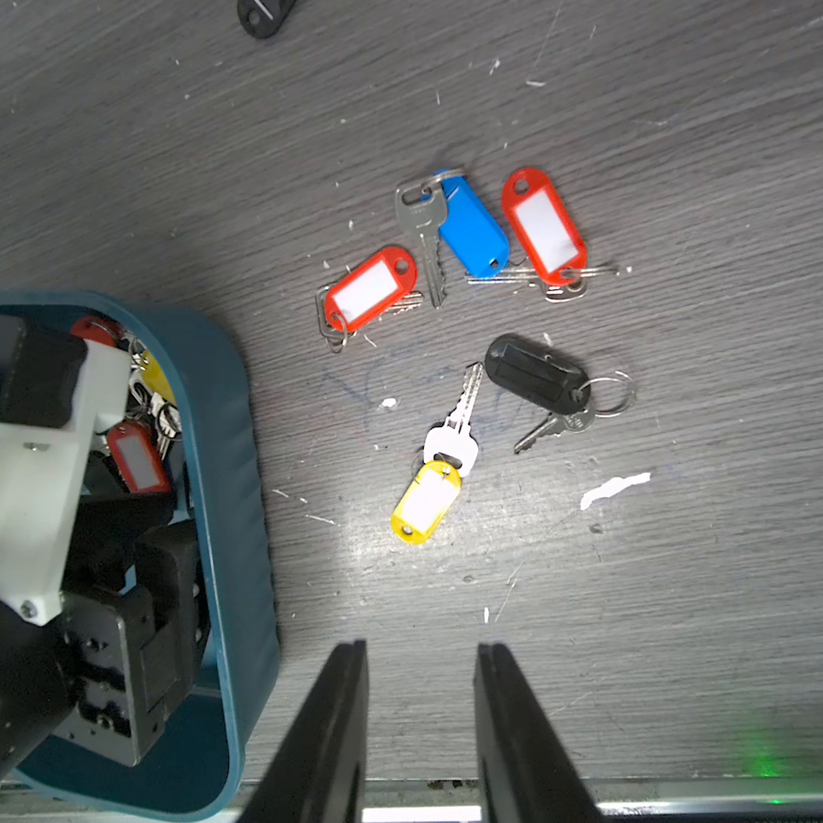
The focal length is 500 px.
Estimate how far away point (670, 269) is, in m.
0.208
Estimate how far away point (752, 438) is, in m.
0.214
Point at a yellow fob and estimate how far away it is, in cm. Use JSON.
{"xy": [429, 497], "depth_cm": 25.0}
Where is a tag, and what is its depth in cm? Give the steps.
Position in the image: (548, 235)
Edges: (519, 239), (568, 214)
Apparent size = √((568 - 519)² + (239 - 214)²) = 55 px
Real size ≈ 2.2 cm
Depth = focal length · real size / apparent size = 500 · 2.2 / 55 = 20.0 cm
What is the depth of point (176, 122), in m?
0.245
